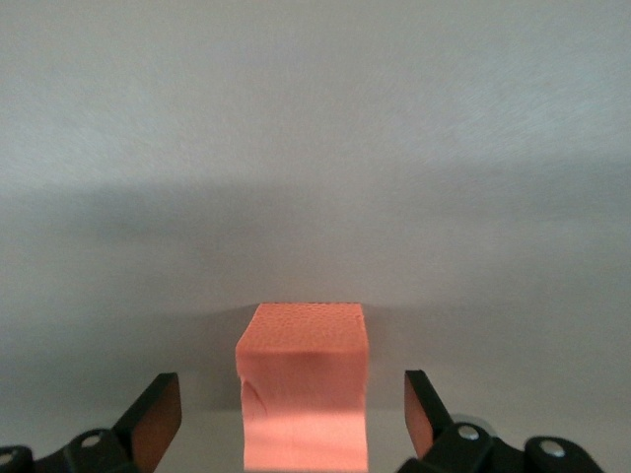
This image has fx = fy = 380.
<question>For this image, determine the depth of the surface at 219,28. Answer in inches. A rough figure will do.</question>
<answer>Somewhere near 7 in.</answer>
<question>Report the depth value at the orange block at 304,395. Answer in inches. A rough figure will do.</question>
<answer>7 in or so.</answer>
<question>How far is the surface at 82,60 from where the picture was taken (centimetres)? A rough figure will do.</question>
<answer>About 19 cm from the camera.</answer>
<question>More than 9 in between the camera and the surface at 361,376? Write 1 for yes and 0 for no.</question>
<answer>0</answer>
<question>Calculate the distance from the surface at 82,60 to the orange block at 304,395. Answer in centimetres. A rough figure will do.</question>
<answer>Straight line: 20 cm.</answer>
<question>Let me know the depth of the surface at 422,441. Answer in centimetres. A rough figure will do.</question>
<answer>Looks like 12 cm.</answer>
